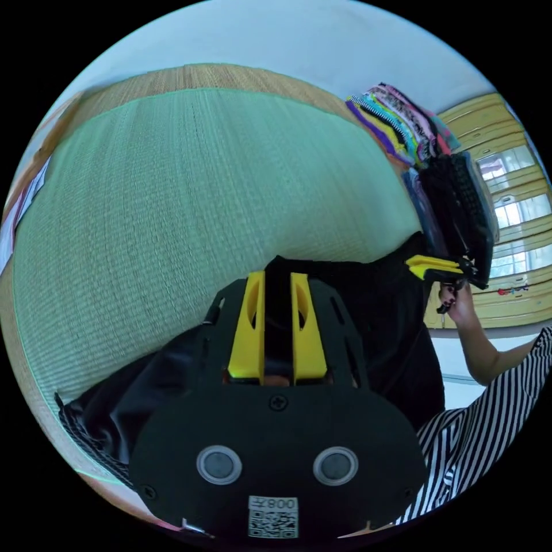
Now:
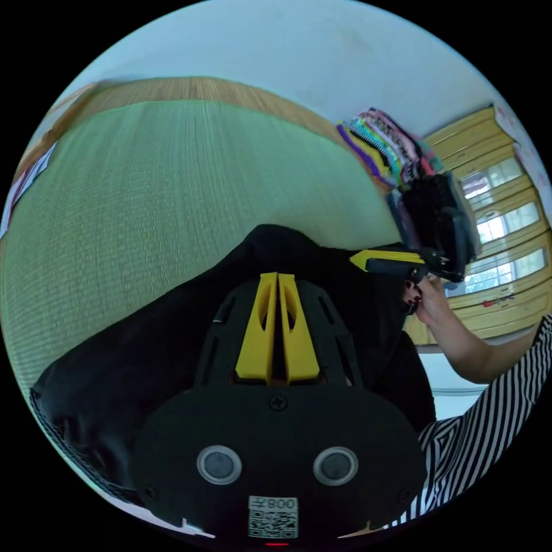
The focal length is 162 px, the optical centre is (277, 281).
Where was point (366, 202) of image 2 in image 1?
[382, 182]
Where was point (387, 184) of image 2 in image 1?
[403, 162]
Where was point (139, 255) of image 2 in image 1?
[151, 259]
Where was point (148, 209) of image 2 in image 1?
[155, 211]
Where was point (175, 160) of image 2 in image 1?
[176, 155]
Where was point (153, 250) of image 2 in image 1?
[165, 254]
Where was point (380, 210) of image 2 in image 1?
[397, 189]
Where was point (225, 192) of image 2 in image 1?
[233, 183]
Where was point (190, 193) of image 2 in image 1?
[196, 189]
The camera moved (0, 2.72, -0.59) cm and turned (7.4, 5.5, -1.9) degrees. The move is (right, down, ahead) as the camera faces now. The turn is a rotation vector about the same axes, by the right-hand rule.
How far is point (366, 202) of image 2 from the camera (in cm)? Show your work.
Same point in image 1: (382, 182)
Lens distortion: too large to triangulate
Depth by eye ≈ 66.1 cm
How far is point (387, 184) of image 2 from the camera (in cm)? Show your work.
Same point in image 1: (403, 162)
Lens distortion: too large to triangulate
Depth by eye ≈ 87.9 cm
